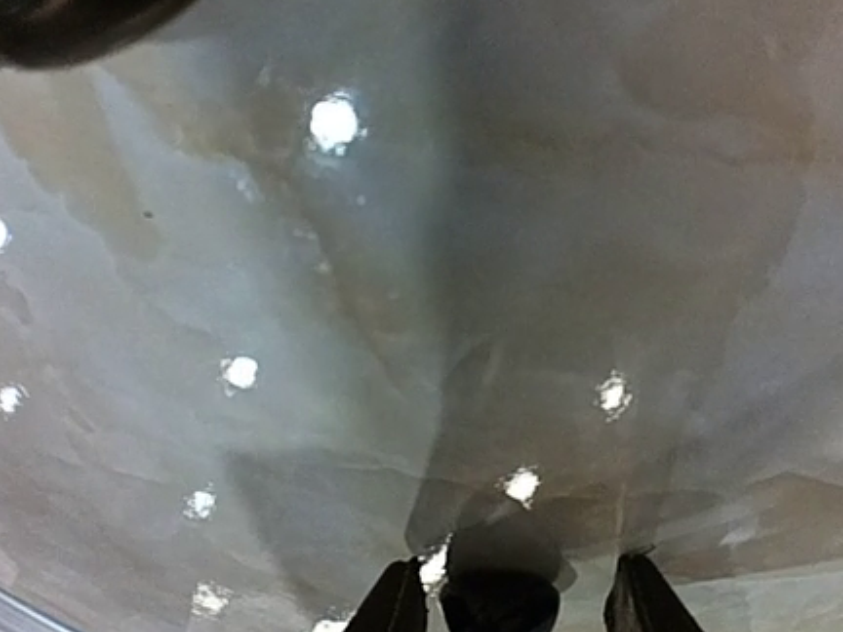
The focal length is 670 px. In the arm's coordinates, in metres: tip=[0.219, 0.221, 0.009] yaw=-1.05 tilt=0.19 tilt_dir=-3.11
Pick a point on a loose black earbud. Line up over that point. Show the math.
Loose black earbud: at (496, 609)
Where the gripper would land: (517, 589)
Error right in the picture ≈ -0.003 m
Error up in the picture ≈ -0.001 m
Picture right, in the arm's axes = (cos(yaw), sin(yaw)) = (cos(-1.05), sin(-1.05)) = (0.498, -0.867)
Picture up, in the arm's axes = (-sin(yaw), cos(yaw)) = (0.867, 0.498)
Move = error right * picture right + error up * picture up = -0.003 * (0.498, -0.867) + (-0.001) * (0.867, 0.498) = (-0.002, 0.002) m
Goal = tip + move = (0.219, 0.221) + (-0.002, 0.002) = (0.217, 0.223) m
Distance to move = sqrt((-0.002)^2 + 0.002^2) = 0.003 m
Lined up already (within 0.02 m)? 0.003 < 0.02, so yes
